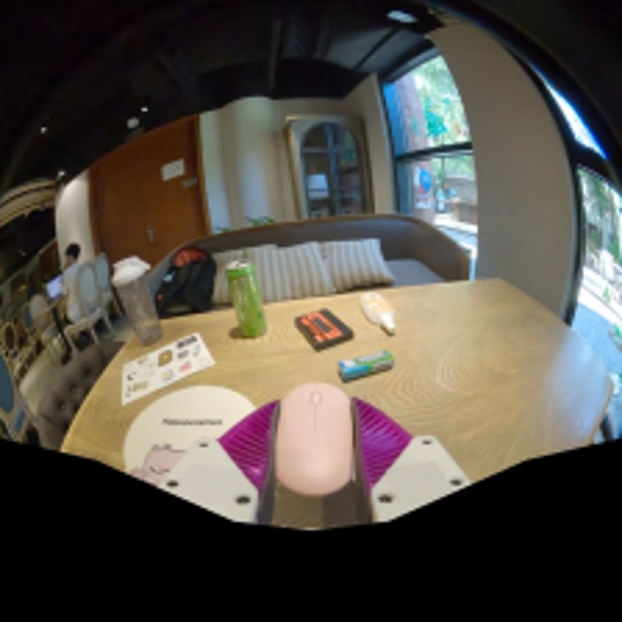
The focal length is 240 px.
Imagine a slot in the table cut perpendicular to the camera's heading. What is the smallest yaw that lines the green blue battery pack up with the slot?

~8 deg

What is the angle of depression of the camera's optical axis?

~27 deg

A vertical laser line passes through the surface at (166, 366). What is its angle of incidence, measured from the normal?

~1 deg

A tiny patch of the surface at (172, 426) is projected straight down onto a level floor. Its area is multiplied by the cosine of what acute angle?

~0 deg

